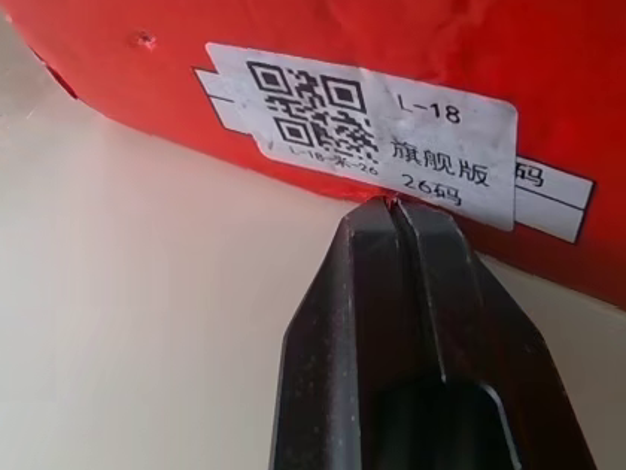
> Quick one: depth of the white label at (356,130)? (Unit: meters) Roughly is fine.
0.08
> What's the distance from my viewpoint to the surface at (541,287)? (Unit: meters) Roughly is fine.
0.10
> For this image, is the surface at (491,161) less than 0.2 m away from the camera? Yes or no?
Yes.
> Find the difference in distance from the camera, the surface at (187,73) versus the surface at (520,136). (Unit: meters) Roughly is fine.
0.02
> If I'm looking through this camera, how far away is the surface at (449,163)? (Unit: meters) Roughly is fine.
0.08
